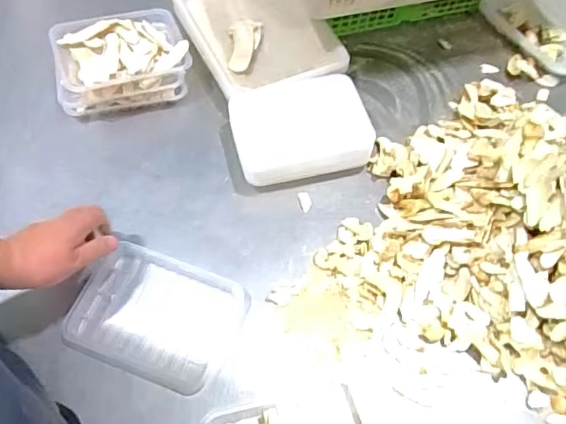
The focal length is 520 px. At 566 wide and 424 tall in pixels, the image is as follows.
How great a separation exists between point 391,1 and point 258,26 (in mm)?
215

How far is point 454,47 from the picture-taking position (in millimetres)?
930

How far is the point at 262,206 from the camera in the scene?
0.724m

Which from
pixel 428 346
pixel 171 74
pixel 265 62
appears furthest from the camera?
pixel 265 62

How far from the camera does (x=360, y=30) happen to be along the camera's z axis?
911 mm

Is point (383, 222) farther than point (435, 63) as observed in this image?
No

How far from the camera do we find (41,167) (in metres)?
0.729

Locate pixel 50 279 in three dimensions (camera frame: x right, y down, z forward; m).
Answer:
(-0.240, 0.070, 0.531)

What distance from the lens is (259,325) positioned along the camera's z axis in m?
0.632

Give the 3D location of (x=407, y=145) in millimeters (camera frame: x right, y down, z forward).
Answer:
(182, -97, 758)

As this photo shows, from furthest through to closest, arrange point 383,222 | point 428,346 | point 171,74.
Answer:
1. point 171,74
2. point 383,222
3. point 428,346

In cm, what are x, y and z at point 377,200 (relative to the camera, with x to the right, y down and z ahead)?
(13.3, -1.6, 72.6)

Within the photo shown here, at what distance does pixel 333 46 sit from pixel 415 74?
0.512 feet

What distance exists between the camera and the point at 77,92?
0.738 m

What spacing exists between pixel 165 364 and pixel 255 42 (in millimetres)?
521

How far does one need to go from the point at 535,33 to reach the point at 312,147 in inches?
19.92

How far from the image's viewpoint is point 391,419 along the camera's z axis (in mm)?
581

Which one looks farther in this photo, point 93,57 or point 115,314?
point 93,57

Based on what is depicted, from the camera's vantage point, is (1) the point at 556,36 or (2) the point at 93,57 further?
(1) the point at 556,36

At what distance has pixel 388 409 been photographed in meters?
0.587

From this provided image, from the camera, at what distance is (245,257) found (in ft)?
2.210

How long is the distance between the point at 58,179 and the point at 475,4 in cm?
78.3

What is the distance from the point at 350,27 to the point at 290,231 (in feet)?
1.359
